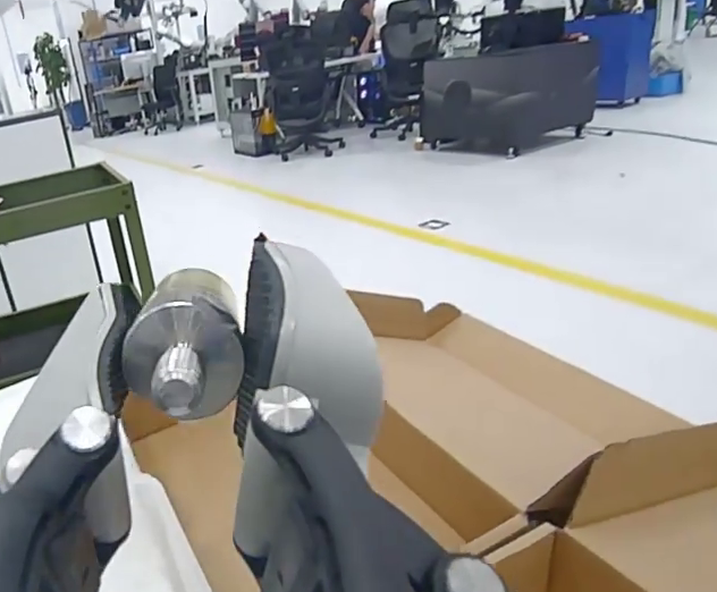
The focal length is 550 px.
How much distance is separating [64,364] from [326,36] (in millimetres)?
4688

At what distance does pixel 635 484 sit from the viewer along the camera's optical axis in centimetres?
40.9

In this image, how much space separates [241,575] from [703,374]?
1536 mm

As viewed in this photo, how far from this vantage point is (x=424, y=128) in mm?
4094

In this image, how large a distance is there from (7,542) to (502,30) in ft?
13.282

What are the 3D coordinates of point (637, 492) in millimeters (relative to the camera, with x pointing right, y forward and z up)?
(182, 411, -131)

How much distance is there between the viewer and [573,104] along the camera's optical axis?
149.33 inches

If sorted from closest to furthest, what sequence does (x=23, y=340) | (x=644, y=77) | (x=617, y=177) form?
1. (x=23, y=340)
2. (x=617, y=177)
3. (x=644, y=77)

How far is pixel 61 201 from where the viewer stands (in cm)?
84.2

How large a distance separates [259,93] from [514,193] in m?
2.406

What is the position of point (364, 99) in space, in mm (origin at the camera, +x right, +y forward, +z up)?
(38, 5009, 1778)

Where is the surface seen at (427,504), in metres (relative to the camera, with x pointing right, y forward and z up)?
(0.053, 0.472, -0.171)

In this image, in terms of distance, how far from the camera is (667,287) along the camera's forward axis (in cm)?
203.5

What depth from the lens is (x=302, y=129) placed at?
441.0 cm

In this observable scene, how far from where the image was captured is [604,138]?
12.667ft

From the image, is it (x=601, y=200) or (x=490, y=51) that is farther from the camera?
(x=490, y=51)

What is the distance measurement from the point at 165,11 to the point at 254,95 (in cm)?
205.2

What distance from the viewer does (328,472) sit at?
3.25 inches

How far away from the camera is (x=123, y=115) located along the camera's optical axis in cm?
574.0

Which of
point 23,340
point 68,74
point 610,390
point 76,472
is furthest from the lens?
point 68,74

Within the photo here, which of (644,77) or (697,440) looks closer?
(697,440)

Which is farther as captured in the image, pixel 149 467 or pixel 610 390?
pixel 610 390

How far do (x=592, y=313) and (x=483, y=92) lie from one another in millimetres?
2162
